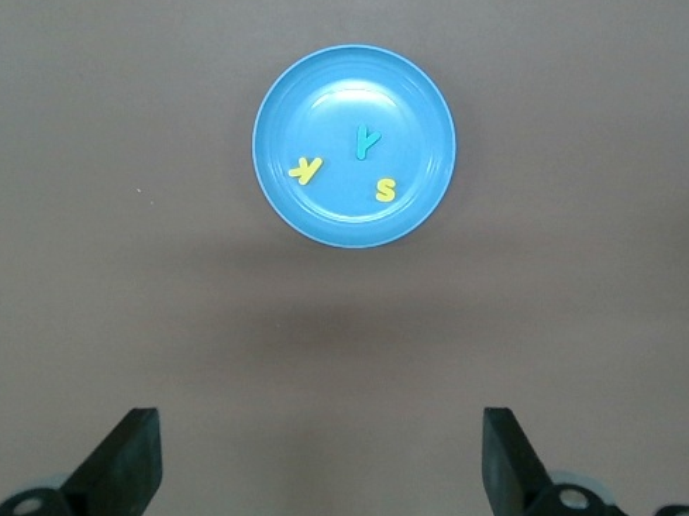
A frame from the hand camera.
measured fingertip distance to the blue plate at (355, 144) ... 16.1 inches
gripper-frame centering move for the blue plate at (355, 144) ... right: 0.3 inches and up: 3.8 inches
